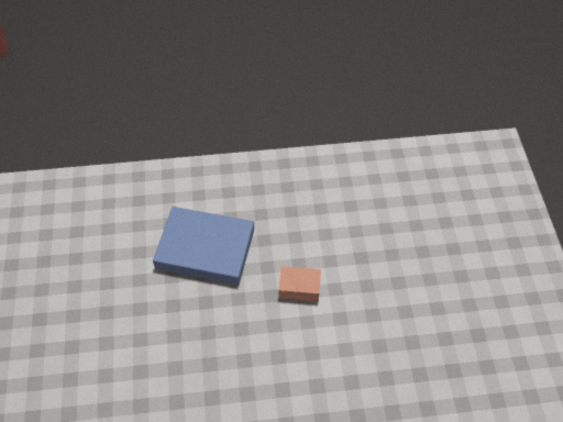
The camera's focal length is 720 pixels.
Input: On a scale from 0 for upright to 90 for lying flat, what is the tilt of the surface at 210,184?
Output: 90 deg.
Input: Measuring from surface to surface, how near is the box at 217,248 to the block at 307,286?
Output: 43 mm.
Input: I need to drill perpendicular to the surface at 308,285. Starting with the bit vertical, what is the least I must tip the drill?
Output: 0 deg.
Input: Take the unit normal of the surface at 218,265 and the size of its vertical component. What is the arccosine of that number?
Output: 0 deg.
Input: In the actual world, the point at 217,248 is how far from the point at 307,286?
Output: 110 mm.
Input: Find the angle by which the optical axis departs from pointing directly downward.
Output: 33 deg.
